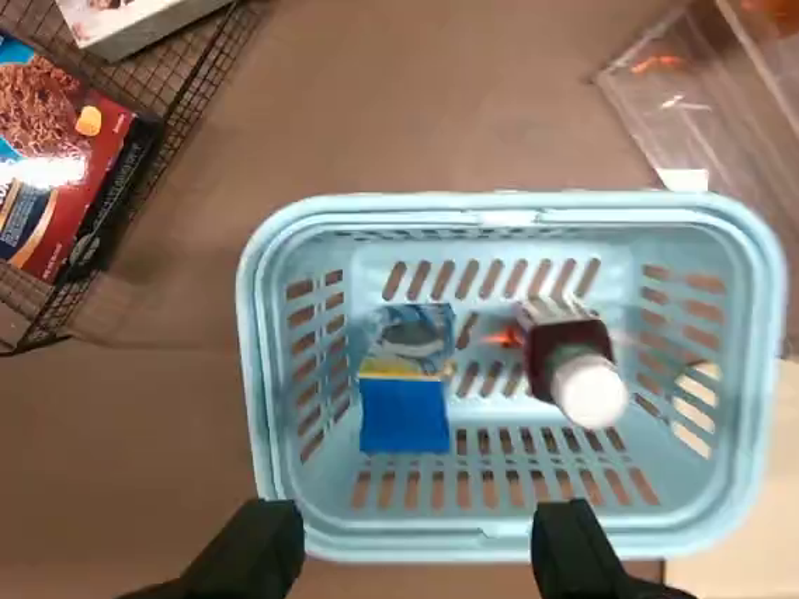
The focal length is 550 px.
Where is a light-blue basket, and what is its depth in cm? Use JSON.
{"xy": [681, 272], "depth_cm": 39.7}
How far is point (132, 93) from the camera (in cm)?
45.2
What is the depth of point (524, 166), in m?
0.471
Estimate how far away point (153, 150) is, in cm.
45.2
